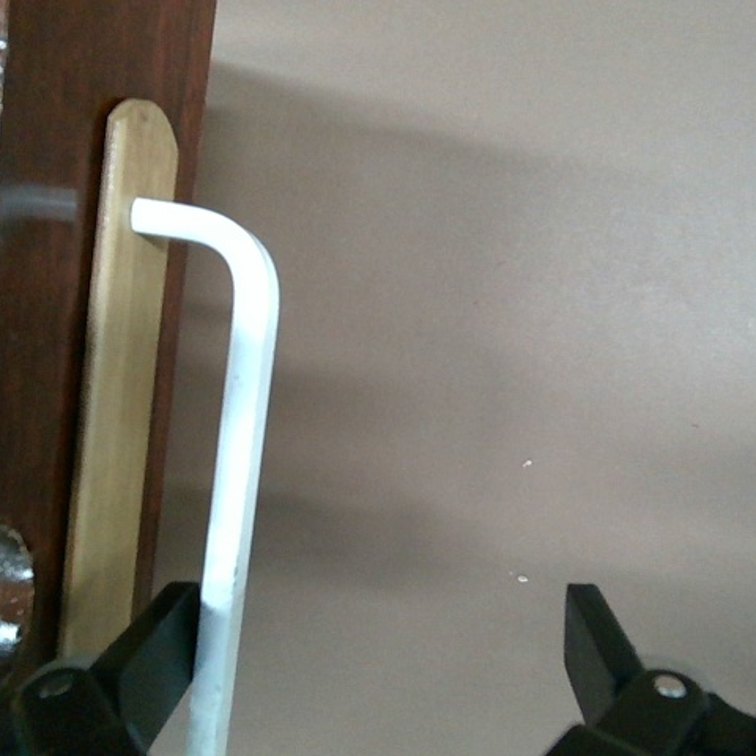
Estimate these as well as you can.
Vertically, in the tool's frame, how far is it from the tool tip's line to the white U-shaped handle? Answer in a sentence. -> In the gripper's frame, the white U-shaped handle sits relative to its pointing line, up or down, at 10.2 centimeters up.
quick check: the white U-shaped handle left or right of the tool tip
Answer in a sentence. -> Relative to my fingers, the white U-shaped handle is on my left.
